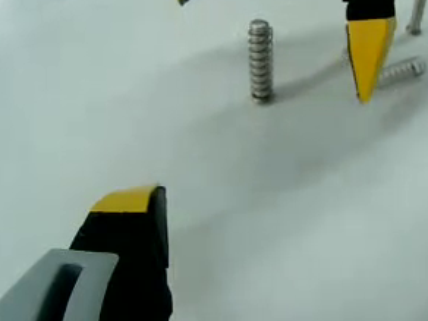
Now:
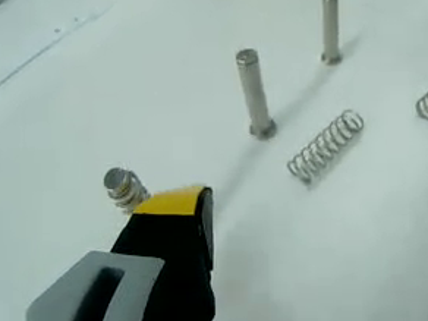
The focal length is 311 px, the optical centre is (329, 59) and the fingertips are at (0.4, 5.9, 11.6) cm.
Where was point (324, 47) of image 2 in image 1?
[410, 20]
